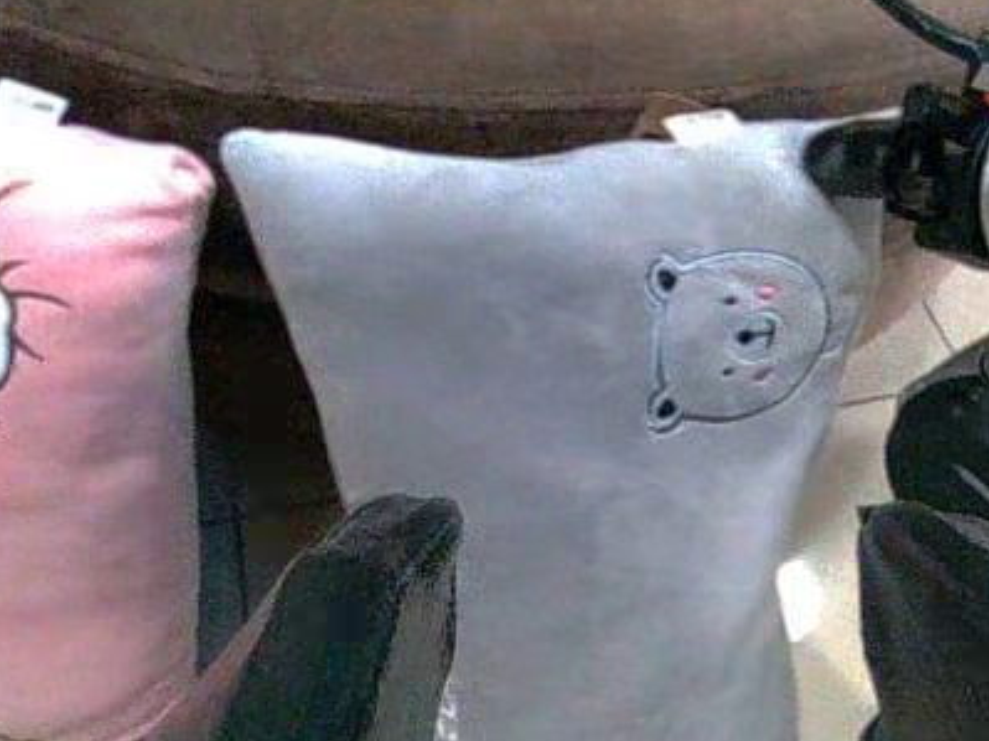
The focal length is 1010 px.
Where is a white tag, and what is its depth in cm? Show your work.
Pixel: (705, 127)
Edges: (666, 133), (740, 122)
Apparent span = √((740 - 666)² + (133 - 122)²) = 75 px
Actual span ≈ 3.1 cm
Depth = focal length · actual span / apparent span = 1010 · 3.1 / 75 = 41.7 cm
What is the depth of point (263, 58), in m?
0.401
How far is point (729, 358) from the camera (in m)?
0.406
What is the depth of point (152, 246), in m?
0.419
